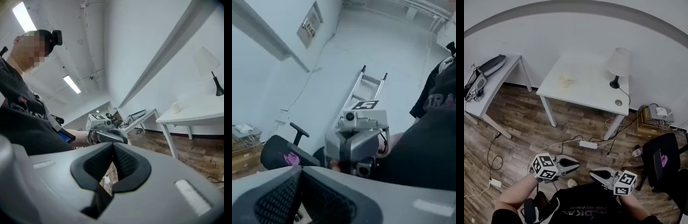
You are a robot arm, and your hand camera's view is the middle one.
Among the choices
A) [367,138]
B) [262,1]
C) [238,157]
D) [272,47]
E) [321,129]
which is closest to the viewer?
[367,138]

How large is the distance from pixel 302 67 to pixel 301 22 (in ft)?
2.425

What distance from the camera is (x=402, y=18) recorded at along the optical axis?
6.776 feet

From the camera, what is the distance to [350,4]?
6.661ft

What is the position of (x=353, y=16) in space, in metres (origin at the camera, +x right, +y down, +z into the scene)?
(0.316, -1.865, 2.182)

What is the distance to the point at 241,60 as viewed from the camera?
82.5cm

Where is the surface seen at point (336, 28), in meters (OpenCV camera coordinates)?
(-0.053, -1.596, 2.172)

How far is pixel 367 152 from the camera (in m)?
0.167

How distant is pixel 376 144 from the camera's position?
0.186 meters

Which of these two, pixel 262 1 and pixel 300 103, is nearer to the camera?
pixel 262 1

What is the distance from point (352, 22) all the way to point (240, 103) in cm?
240.0

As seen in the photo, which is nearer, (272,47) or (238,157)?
(238,157)

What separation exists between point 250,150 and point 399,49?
2.766 meters

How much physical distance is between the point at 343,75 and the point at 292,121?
3.857 feet

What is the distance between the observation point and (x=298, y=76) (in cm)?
183.8

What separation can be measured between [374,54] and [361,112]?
86.14 inches

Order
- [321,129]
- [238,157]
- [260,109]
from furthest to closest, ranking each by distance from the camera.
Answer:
[321,129]
[260,109]
[238,157]

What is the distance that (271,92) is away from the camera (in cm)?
141.0

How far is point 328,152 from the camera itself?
0.178m

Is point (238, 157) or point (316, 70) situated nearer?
point (238, 157)

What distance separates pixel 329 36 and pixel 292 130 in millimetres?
1865

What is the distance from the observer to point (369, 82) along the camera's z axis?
209.6 centimetres

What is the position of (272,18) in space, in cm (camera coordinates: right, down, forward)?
(-56.5, -83.2, 79.9)
